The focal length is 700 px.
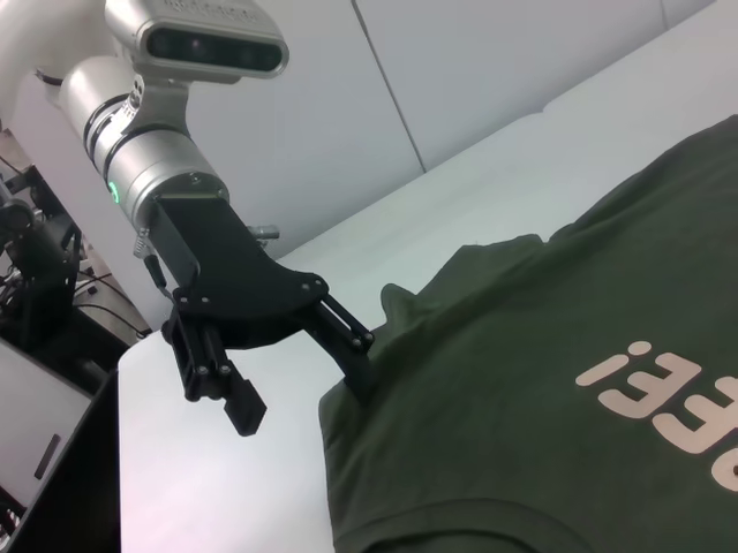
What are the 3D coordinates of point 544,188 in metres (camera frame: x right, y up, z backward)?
(0.166, 0.089, -0.686)

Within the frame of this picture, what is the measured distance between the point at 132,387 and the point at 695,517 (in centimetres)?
57.3

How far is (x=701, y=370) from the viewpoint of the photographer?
0.40 meters

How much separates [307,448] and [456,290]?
0.18 m

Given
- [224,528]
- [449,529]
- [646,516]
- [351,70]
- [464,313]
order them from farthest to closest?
[351,70]
[464,313]
[224,528]
[449,529]
[646,516]

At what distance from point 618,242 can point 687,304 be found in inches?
4.08

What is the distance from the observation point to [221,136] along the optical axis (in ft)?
2.64

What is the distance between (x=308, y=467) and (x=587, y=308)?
0.736ft

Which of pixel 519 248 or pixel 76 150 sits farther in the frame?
pixel 76 150

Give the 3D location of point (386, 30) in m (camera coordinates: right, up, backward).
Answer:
(0.013, 0.291, -0.820)

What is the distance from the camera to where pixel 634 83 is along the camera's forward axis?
0.81 metres

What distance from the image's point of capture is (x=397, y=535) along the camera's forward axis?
1.282 feet

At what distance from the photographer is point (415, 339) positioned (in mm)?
534

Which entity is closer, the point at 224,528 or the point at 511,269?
the point at 224,528

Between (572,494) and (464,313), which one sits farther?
(464,313)

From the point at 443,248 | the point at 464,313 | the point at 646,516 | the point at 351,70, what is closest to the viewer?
the point at 646,516

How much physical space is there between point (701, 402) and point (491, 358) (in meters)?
0.14

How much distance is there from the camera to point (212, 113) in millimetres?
794

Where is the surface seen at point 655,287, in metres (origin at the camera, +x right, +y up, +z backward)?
(0.190, -0.005, -0.478)

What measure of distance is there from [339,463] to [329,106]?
0.50 metres

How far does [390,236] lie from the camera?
76.0 cm

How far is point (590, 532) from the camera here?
342mm

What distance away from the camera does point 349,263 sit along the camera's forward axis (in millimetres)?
750
